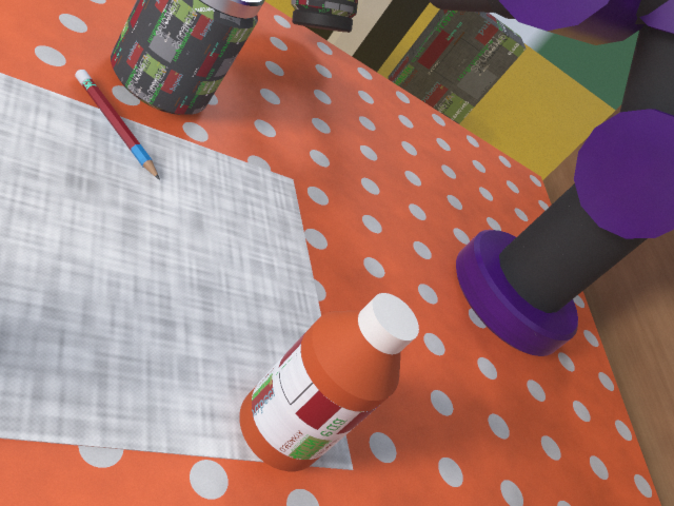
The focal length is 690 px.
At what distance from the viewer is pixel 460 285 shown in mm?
647

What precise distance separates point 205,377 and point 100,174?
164 mm

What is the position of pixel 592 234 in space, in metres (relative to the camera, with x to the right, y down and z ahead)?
(0.221, -0.016, 0.582)

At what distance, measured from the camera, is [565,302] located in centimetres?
63.8

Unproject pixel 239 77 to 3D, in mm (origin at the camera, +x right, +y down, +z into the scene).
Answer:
(-94, -169, 671)

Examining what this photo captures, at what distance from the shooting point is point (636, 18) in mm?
519

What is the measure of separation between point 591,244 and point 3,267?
450 mm

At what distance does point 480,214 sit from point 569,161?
26.2cm

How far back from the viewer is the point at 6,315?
0.370 m

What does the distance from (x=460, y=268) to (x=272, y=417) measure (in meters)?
0.321

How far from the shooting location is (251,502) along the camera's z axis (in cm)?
37.9

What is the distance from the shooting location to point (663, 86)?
52.8cm

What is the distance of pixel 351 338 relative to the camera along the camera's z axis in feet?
1.167

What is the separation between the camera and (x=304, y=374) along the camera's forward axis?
36.4cm

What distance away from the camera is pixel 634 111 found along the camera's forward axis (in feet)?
1.736

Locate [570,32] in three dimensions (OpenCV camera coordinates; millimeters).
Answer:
(173, -164, 501)

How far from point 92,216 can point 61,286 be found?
0.063 meters
